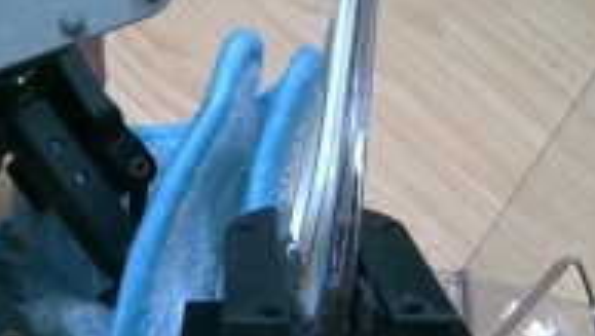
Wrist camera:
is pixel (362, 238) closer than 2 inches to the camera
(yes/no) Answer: No
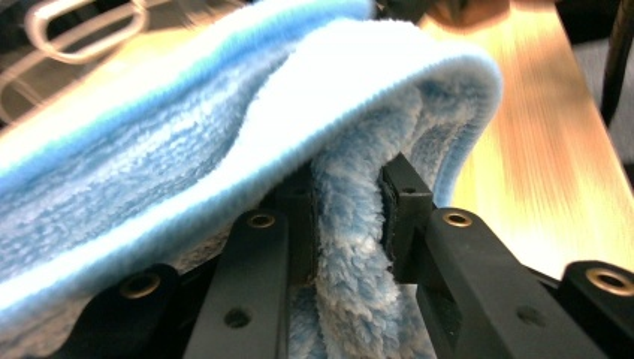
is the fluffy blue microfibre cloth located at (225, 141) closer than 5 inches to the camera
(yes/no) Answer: Yes
